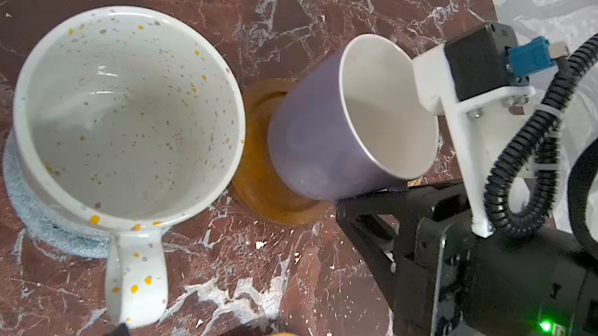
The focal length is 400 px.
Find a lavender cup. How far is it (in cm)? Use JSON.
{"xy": [354, 133], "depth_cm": 21.8}
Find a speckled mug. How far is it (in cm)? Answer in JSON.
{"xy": [126, 100], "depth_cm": 24.9}
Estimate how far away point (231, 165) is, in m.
0.188
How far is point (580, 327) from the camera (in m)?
0.154
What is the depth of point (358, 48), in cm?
25.4
